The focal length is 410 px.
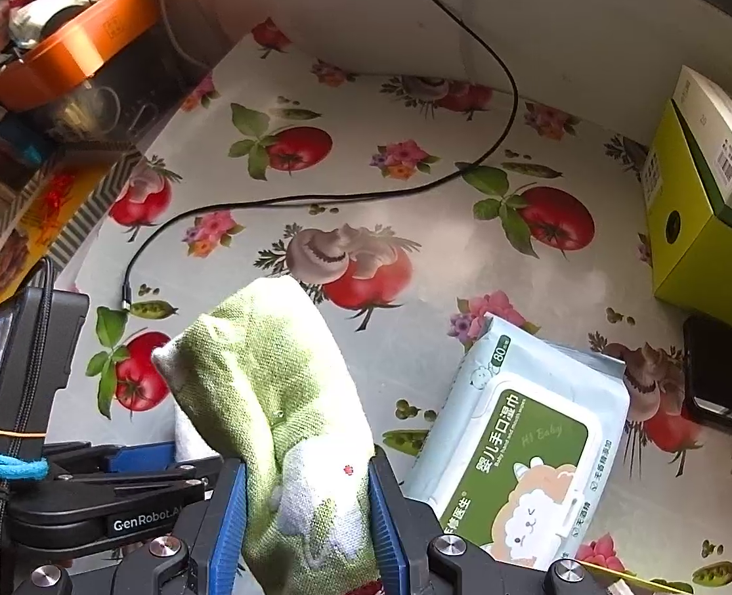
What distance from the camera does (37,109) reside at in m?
0.40

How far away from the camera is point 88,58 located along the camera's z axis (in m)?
0.33

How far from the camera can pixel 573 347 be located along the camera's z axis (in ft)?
0.82

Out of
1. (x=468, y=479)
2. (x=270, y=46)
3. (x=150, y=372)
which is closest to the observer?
(x=468, y=479)

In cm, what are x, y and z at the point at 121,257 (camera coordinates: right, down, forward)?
(-23.4, -4.8, 34.1)

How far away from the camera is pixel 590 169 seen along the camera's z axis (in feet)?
1.08

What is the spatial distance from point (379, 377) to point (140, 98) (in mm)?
508

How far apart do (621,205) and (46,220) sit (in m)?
0.67

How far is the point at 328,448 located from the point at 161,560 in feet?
0.19

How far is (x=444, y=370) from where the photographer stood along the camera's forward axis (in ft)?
0.83

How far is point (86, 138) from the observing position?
450 millimetres

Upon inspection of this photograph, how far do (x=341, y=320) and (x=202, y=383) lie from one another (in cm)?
16.6

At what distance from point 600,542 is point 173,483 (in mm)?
242

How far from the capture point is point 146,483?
0.445ft

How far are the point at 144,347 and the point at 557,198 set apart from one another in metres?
0.37

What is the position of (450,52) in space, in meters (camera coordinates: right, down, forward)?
(0.098, -0.261, 0.368)

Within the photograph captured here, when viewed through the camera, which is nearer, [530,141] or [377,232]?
[377,232]

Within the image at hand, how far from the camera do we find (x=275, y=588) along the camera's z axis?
91 millimetres

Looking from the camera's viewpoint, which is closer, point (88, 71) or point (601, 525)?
point (601, 525)

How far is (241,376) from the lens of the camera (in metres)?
0.12

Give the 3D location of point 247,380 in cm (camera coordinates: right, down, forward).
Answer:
(-3.6, 2.5, 11.8)

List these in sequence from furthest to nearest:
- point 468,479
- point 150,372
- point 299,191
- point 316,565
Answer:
point 299,191, point 150,372, point 468,479, point 316,565

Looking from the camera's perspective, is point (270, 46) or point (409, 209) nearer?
point (409, 209)
